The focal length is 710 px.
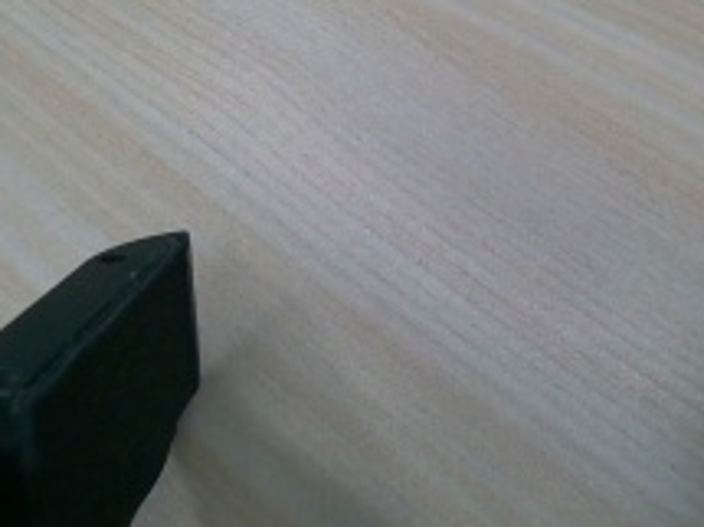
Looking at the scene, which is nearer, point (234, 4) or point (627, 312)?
point (627, 312)

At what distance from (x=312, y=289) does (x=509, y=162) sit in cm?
3.9

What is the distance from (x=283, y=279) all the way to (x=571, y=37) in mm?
69

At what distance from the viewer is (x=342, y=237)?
0.377ft

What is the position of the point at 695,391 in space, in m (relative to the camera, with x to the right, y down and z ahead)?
(0.050, 0.019, 0.100)

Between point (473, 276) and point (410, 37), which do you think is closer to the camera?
point (473, 276)

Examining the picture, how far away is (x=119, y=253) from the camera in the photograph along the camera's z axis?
84 mm

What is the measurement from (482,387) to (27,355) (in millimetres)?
61

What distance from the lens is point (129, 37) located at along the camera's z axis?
13.6cm

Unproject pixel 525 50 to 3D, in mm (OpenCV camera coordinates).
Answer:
(32, -39, 127)

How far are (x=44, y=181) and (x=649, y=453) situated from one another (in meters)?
0.10

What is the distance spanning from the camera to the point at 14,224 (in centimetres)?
12.1

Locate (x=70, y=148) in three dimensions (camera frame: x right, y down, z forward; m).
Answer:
(-0.048, -0.020, 0.126)

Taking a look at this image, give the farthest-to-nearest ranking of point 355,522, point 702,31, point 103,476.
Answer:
1. point 702,31
2. point 355,522
3. point 103,476

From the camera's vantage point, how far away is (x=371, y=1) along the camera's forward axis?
135 millimetres

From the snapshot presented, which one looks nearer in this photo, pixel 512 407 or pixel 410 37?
pixel 512 407

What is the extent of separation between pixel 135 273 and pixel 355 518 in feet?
0.15

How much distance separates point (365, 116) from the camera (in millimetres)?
124

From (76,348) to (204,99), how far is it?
7.2cm

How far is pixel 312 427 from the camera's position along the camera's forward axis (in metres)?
0.10

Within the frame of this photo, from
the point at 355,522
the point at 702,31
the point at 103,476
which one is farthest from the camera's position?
the point at 702,31

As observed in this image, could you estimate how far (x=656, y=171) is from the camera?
11.4 cm

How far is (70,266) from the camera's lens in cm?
11.7
